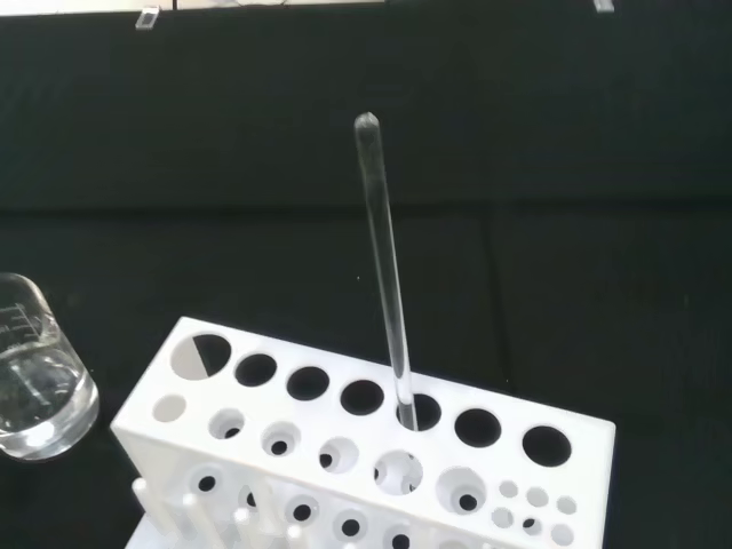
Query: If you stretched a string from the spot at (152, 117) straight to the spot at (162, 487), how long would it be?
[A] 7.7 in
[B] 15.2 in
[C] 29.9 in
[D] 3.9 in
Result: B
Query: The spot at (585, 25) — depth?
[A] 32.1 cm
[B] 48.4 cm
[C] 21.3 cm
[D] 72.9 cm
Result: D
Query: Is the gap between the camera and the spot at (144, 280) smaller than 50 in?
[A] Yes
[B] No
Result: A
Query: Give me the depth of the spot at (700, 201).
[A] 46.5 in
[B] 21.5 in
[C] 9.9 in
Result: B
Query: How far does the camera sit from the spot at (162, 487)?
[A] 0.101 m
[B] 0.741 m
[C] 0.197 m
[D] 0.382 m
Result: D
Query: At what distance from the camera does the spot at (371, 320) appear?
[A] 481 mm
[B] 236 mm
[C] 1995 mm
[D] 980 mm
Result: A
